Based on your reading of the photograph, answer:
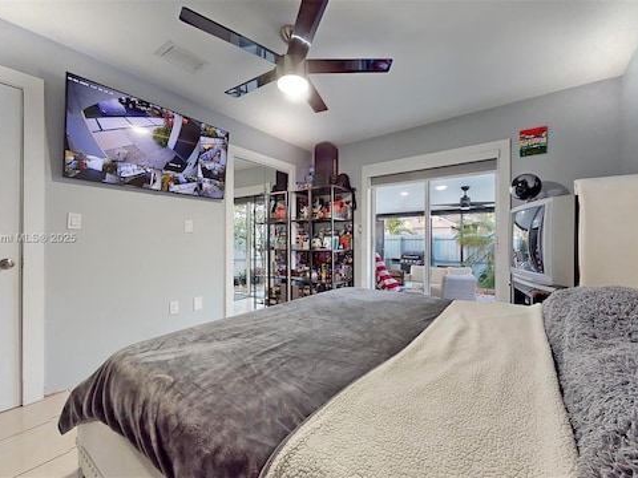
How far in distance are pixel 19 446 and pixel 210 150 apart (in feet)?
7.83

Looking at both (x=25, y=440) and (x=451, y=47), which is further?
(x=451, y=47)

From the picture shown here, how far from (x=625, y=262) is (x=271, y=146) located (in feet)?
11.1

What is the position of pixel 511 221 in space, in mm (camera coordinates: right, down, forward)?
(1764, -165, 2564)

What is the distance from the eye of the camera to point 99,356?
2248mm

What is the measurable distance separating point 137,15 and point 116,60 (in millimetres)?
596

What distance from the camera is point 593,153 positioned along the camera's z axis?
2327mm

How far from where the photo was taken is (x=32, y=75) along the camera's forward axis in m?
1.99

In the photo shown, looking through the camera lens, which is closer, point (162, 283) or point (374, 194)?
point (162, 283)

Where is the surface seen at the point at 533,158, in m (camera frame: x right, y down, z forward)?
(2.01, -0.75, 2.61)

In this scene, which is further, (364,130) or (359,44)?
(364,130)

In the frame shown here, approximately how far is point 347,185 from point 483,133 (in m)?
1.66

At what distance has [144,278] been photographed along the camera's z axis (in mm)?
2518

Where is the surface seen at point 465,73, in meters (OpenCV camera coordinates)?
(1.18, -1.32, 2.26)

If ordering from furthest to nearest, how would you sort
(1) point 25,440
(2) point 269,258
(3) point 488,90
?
(2) point 269,258
(3) point 488,90
(1) point 25,440

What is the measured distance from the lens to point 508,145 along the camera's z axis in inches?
107

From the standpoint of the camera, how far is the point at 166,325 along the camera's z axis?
8.72 ft

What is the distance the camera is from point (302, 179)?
13.7 feet

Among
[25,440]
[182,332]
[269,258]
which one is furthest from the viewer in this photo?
[269,258]

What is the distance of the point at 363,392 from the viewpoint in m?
0.66

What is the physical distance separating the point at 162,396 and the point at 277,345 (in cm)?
36

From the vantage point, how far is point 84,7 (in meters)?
1.77

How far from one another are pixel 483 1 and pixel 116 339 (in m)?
3.37
